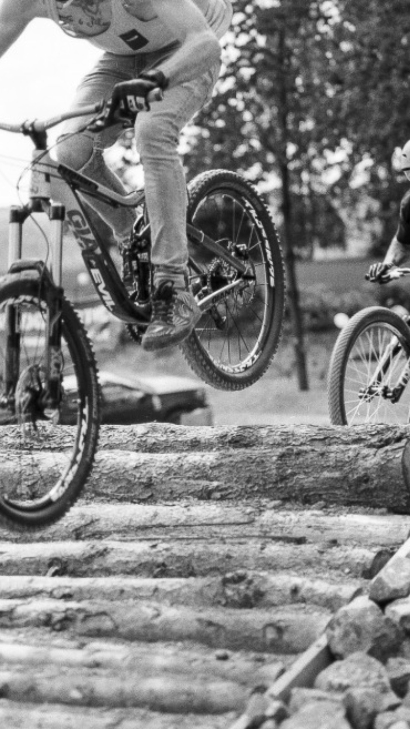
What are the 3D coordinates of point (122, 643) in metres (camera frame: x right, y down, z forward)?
(-0.32, 1.08, 5.36)

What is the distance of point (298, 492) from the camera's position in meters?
6.87

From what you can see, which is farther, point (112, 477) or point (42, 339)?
point (112, 477)

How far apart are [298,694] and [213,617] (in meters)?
0.70

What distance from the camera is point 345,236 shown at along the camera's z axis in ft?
128

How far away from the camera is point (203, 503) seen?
685 centimetres

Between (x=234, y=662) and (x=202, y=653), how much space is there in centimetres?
18

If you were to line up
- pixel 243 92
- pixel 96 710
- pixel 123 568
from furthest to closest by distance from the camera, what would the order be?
1. pixel 243 92
2. pixel 123 568
3. pixel 96 710

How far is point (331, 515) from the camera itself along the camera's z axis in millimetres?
6493

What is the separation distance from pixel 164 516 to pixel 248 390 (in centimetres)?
1517

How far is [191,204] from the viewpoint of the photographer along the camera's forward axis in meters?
6.81

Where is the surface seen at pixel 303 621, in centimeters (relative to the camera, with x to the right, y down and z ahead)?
(37, 98, 526)

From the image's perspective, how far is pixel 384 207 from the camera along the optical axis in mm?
23753

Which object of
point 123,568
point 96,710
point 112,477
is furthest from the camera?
point 112,477

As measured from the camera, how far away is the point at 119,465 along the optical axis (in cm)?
721

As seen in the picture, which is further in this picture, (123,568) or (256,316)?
(256,316)

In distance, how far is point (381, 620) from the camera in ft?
16.9

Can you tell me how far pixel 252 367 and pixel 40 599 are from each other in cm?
214

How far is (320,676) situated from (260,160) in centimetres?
1546

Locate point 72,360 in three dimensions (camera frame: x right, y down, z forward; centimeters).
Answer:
(-52, -1, 541)

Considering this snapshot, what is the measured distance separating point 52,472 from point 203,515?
2.49 ft

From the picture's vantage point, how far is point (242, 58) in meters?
19.2
